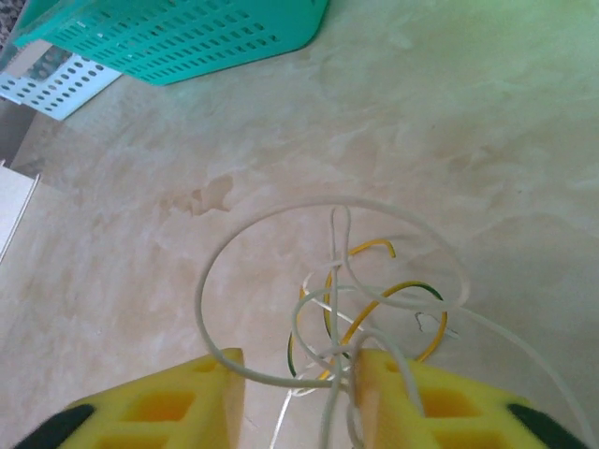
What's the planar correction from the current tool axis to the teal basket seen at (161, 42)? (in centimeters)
left by 9.6, up by 7.9
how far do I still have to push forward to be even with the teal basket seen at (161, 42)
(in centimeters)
21.8
